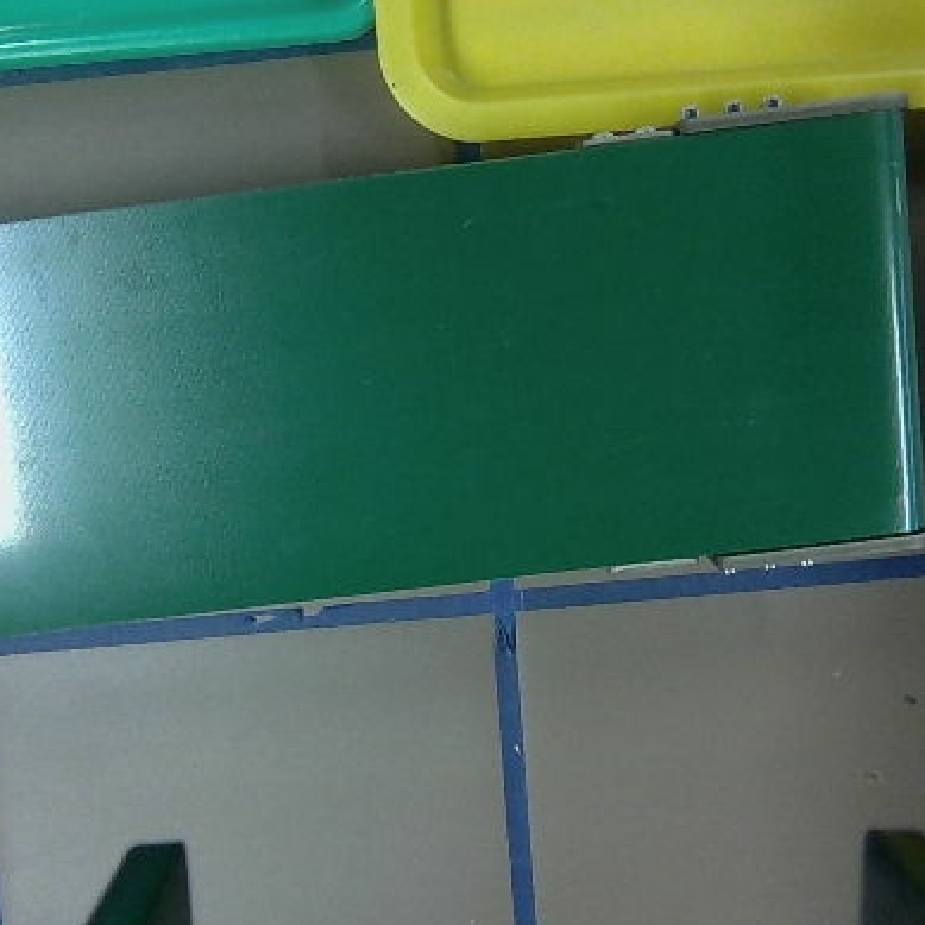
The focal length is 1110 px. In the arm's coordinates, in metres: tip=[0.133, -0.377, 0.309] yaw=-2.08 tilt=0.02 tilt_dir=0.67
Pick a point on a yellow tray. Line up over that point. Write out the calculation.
Yellow tray: at (540, 13)
Going straight down, the gripper lands at: (482, 550)
Error right in the image ≈ 0.028 m
Error up in the image ≈ 0.207 m
Image right, in the arm's axes = (cos(yaw), sin(yaw)) = (cos(-2.08), sin(-2.08)) = (-0.487, -0.873)
Image up, in the arm's axes = (-sin(yaw), cos(yaw)) = (0.873, -0.487)
Move = error right × image right + error up × image up = 0.028 × (-0.487, -0.873) + 0.207 × (0.873, -0.487) = (0.167, -0.125) m
Target = tip + move = (0.133, -0.377) + (0.167, -0.125) = (0.300, -0.502) m
Length of the move = √(0.167² + (-0.125)²) = 0.209 m
Lined up before moving (within 0.02 m)? 0.209 ≥ 0.02, so no
